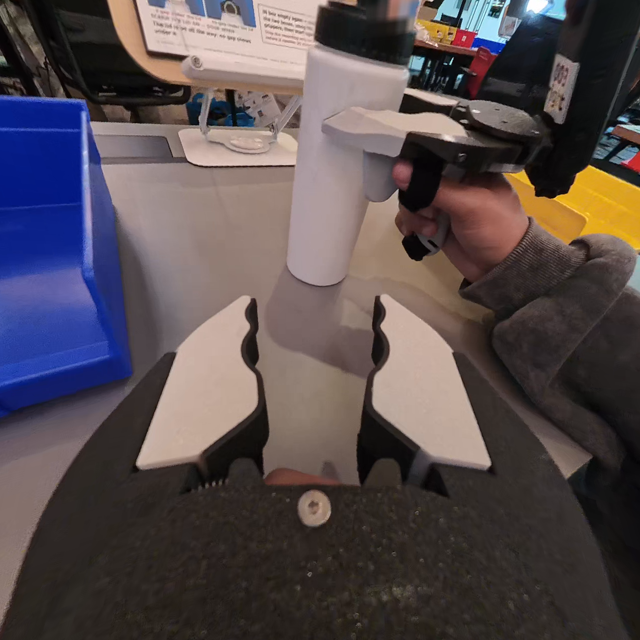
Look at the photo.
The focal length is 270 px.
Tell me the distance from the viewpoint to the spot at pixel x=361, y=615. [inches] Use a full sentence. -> The depth of the spot at pixel x=361, y=615 is 1.5in.
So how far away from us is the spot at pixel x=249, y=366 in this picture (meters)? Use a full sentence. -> From where the picture was taken, the spot at pixel x=249, y=366 is about 0.089m away.
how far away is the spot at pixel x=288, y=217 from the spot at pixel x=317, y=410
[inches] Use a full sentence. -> Between the spot at pixel x=317, y=410 and the spot at pixel x=288, y=217, the distance is 11.0in.
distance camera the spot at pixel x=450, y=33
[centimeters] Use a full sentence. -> In camera coordinates, the spot at pixel x=450, y=33 has a depth of 242.1cm.
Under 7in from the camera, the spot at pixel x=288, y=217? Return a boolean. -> false
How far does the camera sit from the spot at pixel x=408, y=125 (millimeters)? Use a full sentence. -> The spot at pixel x=408, y=125 appears at a camera distance of 171mm.
